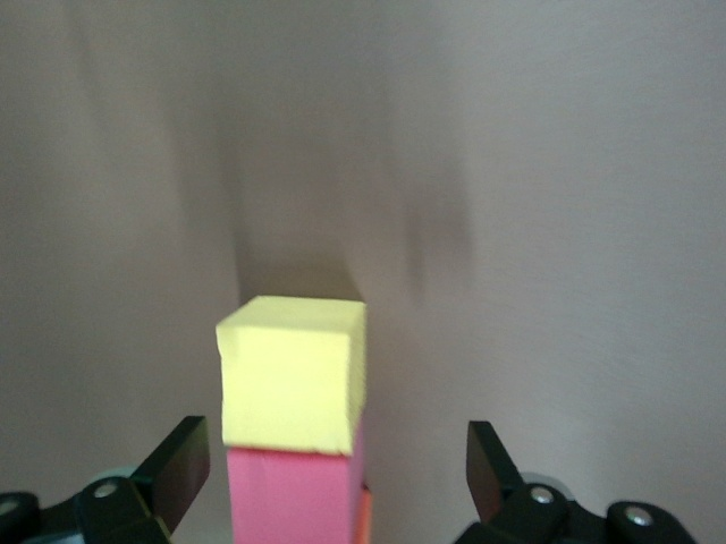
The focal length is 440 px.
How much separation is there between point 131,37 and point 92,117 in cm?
5.4

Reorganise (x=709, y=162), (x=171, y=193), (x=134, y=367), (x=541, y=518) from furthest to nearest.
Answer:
1. (x=134, y=367)
2. (x=171, y=193)
3. (x=709, y=162)
4. (x=541, y=518)

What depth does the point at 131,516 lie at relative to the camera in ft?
0.301

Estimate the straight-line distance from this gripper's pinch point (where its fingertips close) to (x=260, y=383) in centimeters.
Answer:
5.5

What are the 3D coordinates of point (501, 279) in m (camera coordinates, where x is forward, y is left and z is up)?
(0.228, -0.070, -0.001)

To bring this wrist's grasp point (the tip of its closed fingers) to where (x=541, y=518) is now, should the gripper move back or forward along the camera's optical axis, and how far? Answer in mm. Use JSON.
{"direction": "back", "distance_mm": 68}

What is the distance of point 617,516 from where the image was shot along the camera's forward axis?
9.6 cm

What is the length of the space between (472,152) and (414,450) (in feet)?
0.563

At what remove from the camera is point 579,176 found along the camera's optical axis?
0.690ft

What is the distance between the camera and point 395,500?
0.884 feet

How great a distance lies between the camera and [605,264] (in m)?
0.214

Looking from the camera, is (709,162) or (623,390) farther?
(623,390)

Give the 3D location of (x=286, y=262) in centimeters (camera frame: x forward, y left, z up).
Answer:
(25.5, 4.6, 0.8)

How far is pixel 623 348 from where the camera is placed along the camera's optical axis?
8.64 inches

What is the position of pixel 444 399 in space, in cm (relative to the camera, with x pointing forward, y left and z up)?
(24.8, -4.4, -6.9)

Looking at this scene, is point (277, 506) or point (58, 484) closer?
point (277, 506)

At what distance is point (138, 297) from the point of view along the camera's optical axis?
0.932 ft

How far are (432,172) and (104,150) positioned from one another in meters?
0.202

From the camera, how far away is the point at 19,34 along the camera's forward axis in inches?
10.51

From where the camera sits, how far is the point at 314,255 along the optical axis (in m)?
0.250

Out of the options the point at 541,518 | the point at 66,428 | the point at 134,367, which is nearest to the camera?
the point at 541,518

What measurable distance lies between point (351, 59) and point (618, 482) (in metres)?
0.264

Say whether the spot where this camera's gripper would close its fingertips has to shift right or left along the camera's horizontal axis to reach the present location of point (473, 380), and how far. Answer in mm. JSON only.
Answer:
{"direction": "right", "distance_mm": 69}

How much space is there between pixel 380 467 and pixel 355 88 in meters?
0.218

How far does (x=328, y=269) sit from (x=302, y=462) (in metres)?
0.102

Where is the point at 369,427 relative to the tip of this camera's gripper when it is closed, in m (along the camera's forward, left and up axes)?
(0.099, -0.012, -0.028)
